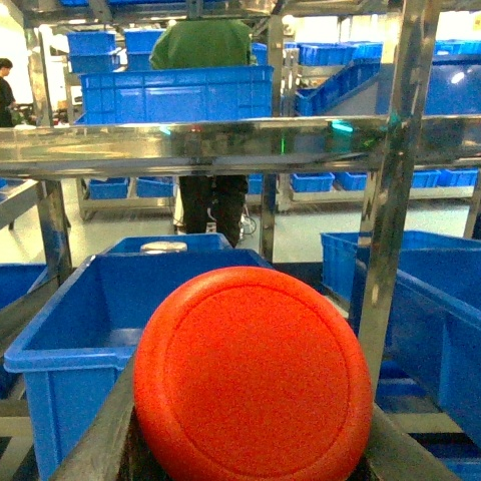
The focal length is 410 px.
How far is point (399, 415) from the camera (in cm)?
57.9
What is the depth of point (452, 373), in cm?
53.7
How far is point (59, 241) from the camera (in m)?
1.26
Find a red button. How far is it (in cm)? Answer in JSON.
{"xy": [254, 374], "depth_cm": 6.3}
